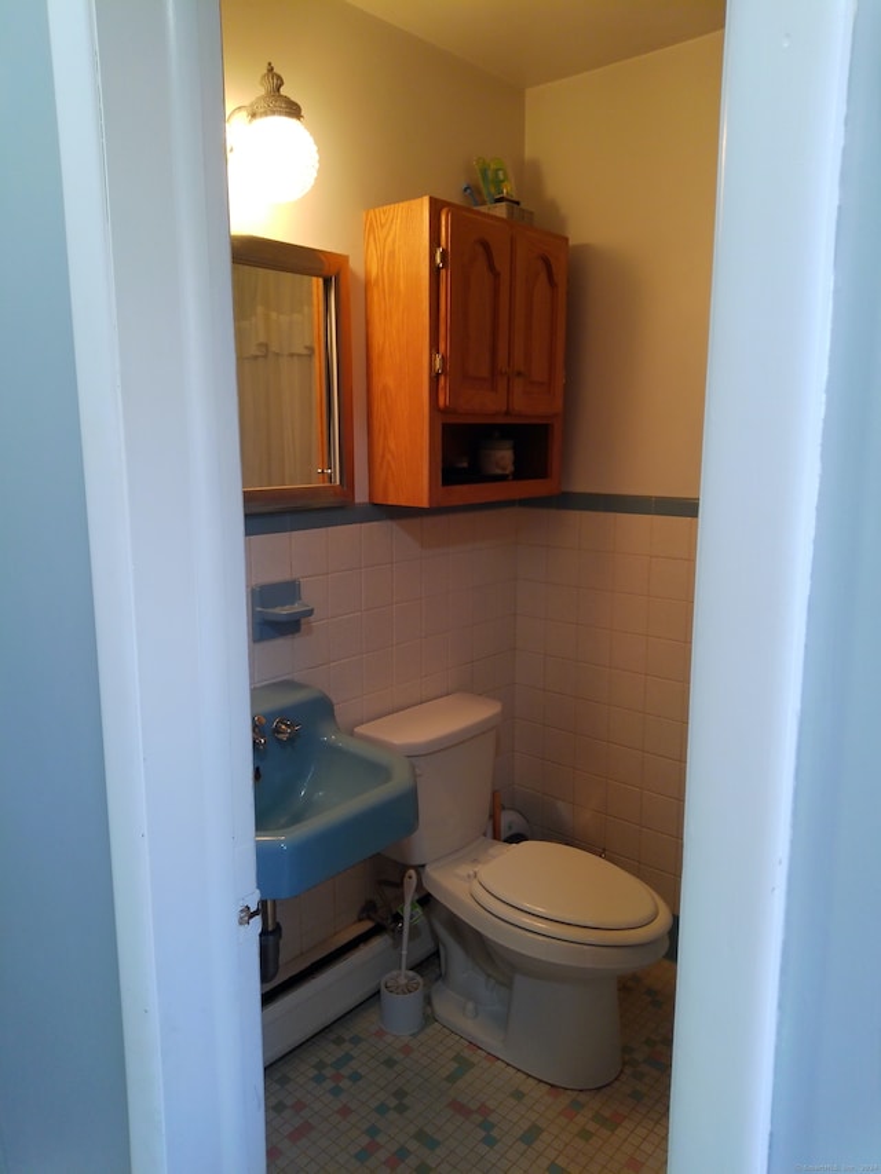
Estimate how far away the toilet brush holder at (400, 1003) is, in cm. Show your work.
Edge pixels: (400, 969), (400, 1036)
Actual span: about 16.5 cm
Apparent span = 1036 - 969 = 67 px
Focal length: about 810 px
Depth = focal length * actual span / apparent span = 810 * 16.5 / 67 = 199.5 cm
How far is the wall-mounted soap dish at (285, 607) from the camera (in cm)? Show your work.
Edge pixels: (251, 611), (313, 611)
Actual span: about 13.7 cm
Apparent span = 313 - 251 = 62 px
Depth = focal length * actual span / apparent span = 810 * 13.7 / 62 = 179.0 cm
